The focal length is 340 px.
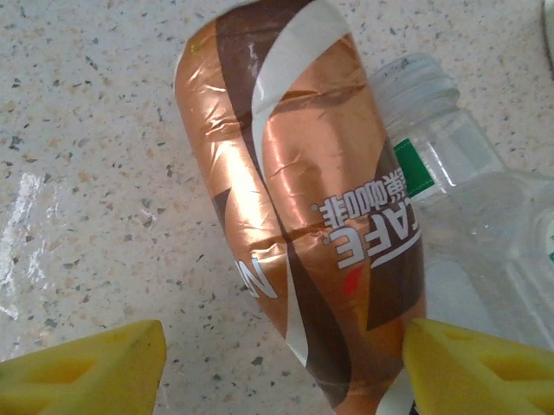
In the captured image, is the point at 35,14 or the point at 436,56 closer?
the point at 35,14

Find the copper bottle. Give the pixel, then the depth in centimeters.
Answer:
(303, 216), 8.3 centimeters

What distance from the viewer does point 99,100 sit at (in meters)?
0.134

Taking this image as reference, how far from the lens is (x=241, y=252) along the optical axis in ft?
0.301

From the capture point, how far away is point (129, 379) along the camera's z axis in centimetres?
7.4

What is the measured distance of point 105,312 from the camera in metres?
0.120

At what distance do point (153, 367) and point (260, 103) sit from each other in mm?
72

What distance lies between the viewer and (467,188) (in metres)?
0.112

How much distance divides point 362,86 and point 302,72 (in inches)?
0.69

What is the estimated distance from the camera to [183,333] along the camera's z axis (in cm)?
12.4

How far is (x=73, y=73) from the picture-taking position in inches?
5.29

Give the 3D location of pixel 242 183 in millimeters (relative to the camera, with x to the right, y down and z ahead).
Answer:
(-9, -7, 87)

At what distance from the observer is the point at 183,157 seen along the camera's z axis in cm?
13.7

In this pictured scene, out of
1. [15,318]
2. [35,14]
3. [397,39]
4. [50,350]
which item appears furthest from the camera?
[397,39]

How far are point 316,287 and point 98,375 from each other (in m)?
0.051

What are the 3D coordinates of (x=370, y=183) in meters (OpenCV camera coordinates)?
(0.024, -0.007, 0.087)

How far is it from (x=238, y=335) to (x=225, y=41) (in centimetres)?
10.0

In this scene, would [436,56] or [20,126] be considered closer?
[20,126]
